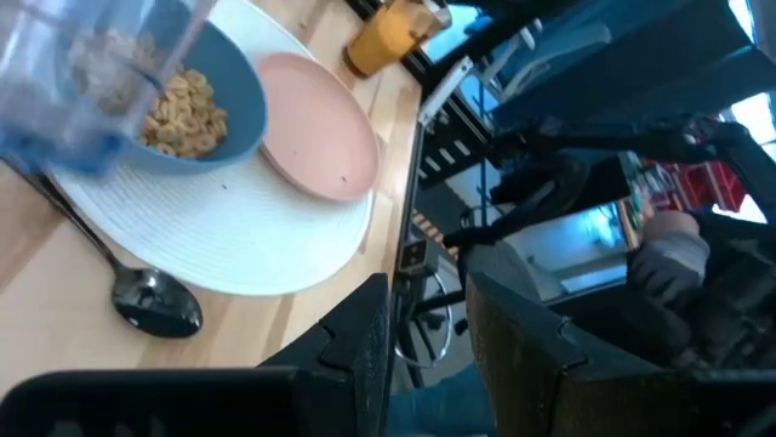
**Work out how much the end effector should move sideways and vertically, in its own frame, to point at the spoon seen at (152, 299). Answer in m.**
To center the spoon seen at (152, 299) on the tool axis, the gripper moves 0.183m left and 0.092m down.

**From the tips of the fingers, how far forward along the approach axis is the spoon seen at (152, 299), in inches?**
It's 5.8in.

